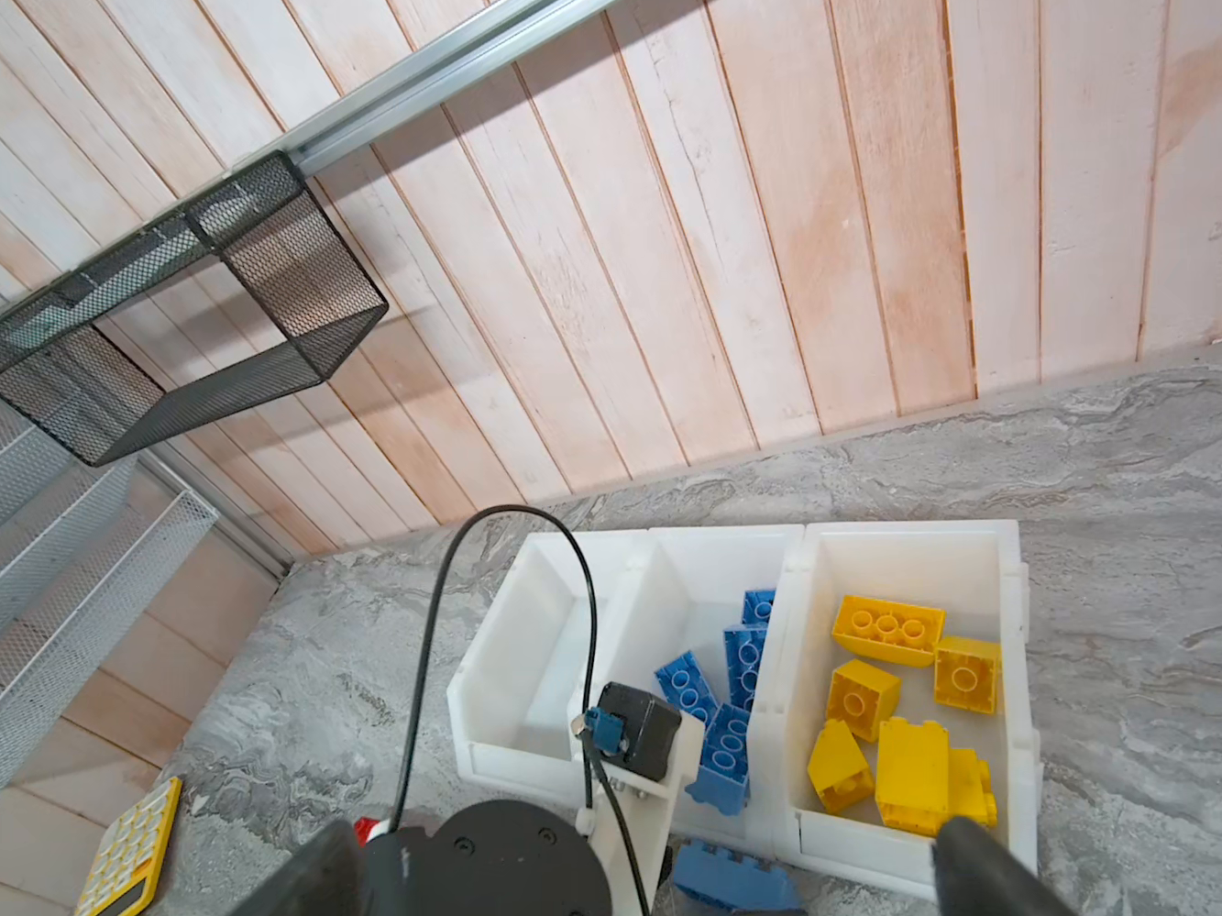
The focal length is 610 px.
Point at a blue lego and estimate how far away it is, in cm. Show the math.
Location: (721, 785)
Opposite edges: (712, 806), (745, 712)
Apparent size = √((745 − 712)² + (806 − 712)²) = 100 px
Actual size ≈ 5.6 cm
Distance from the camera = focal length × actual size ÷ apparent size = 610 × 5.6 ÷ 100 = 34.2 cm
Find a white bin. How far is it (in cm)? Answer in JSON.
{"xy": [673, 575], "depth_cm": 47.5}
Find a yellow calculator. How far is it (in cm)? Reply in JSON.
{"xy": [135, 843], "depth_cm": 58.7}
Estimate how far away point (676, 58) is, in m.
0.43
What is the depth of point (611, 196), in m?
0.50
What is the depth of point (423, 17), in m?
0.44
